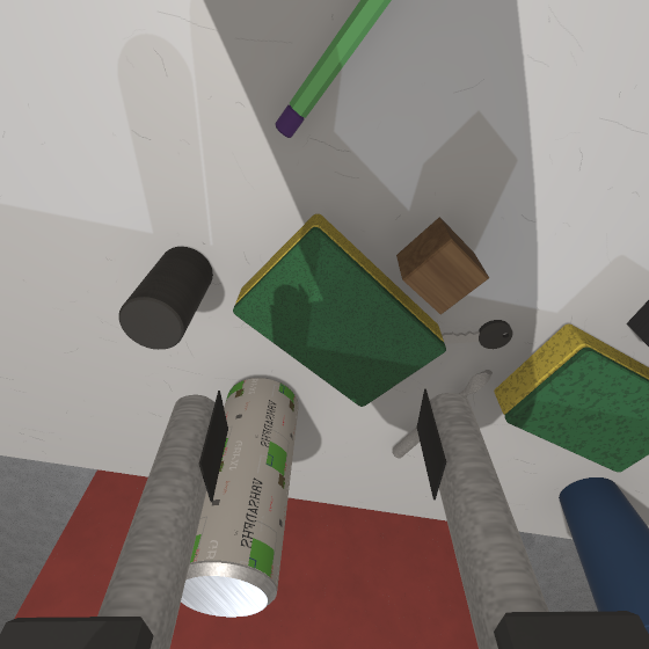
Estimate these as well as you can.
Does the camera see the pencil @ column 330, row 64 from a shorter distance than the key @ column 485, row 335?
yes
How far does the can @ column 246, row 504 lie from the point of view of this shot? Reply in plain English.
The picture puts the can @ column 246, row 504 at a depth of 21.7 cm.
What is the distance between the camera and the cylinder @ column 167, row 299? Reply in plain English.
From where the picture was taken, the cylinder @ column 167, row 299 is about 20.0 cm away.
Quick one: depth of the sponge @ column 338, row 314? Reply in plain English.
The sponge @ column 338, row 314 sits 23.6 cm from the camera.
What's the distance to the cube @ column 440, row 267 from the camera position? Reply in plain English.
The camera sees the cube @ column 440, row 267 at a depth of 21.1 cm.
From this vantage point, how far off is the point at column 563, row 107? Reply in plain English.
From the viewpoint of this photo, the point at column 563, row 107 is 19.6 cm away.
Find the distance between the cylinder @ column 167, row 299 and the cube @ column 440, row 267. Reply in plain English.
The cube @ column 440, row 267 lies at a distance from the cylinder @ column 167, row 299 of about 13.6 cm.
